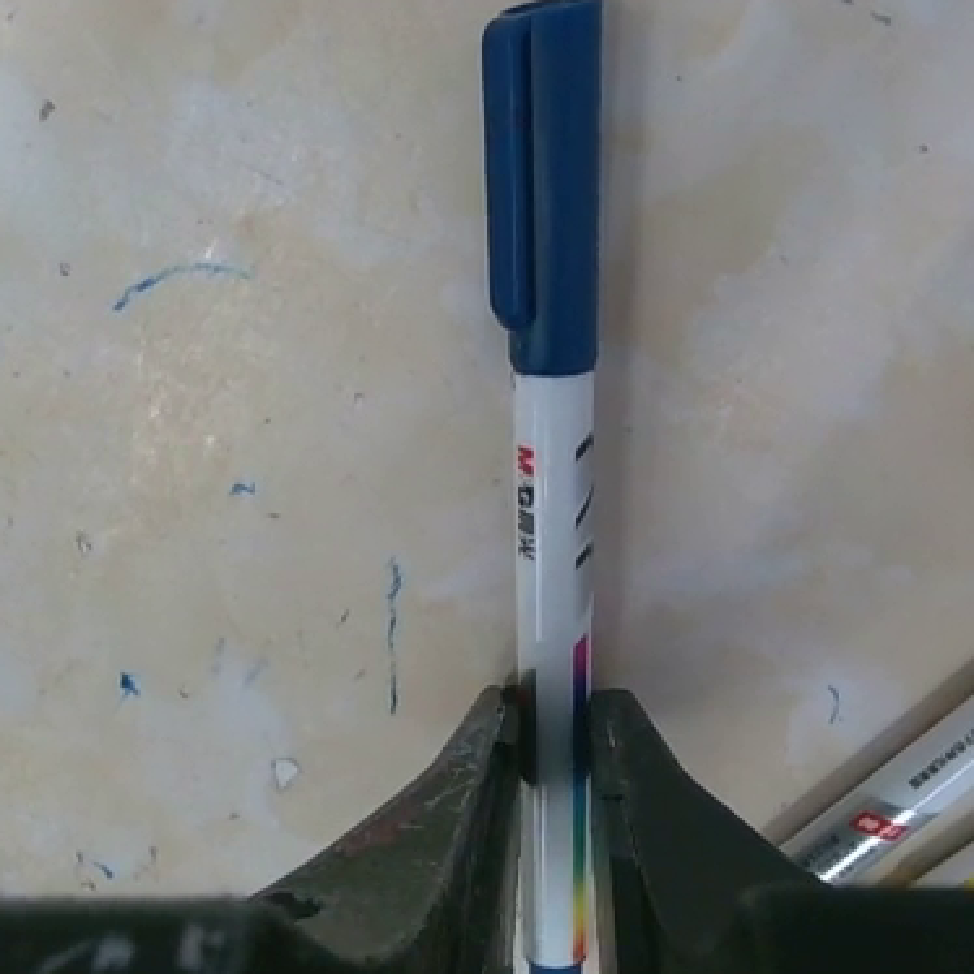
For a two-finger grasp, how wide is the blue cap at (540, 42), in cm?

1.2 cm

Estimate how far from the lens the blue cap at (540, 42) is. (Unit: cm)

10.7 cm

